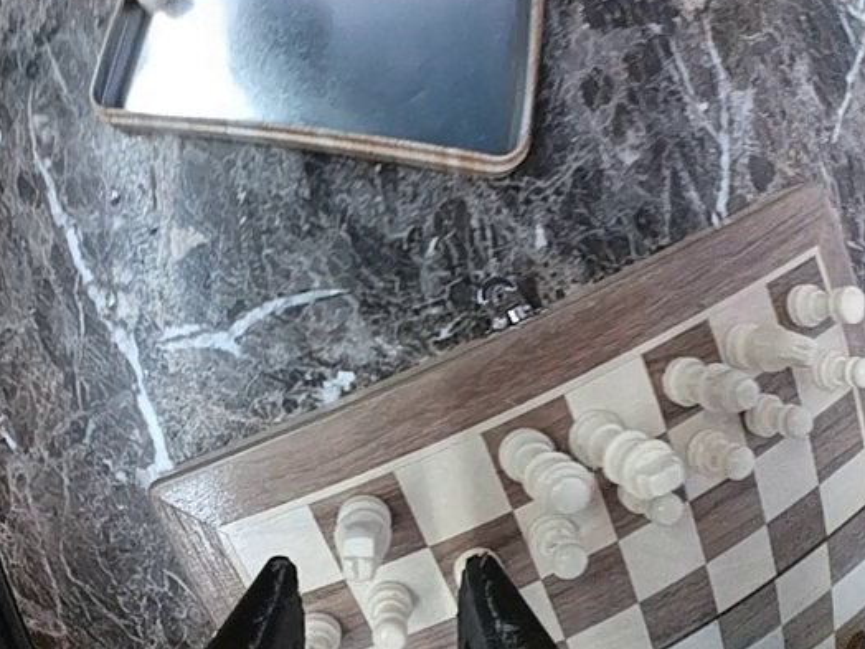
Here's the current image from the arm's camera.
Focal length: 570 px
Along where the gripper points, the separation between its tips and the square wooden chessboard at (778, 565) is 0.048 m.
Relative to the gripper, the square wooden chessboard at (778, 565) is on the right.
